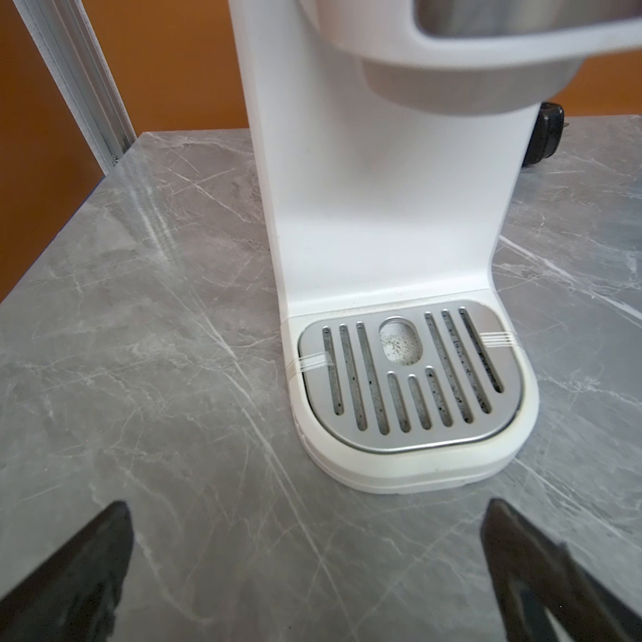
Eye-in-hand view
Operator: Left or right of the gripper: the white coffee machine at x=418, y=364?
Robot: right
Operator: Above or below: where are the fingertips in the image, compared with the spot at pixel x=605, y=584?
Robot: above
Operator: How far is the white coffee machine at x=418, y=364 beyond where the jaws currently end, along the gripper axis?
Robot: roughly 80 mm
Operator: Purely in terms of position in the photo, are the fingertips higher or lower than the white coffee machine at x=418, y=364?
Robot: lower
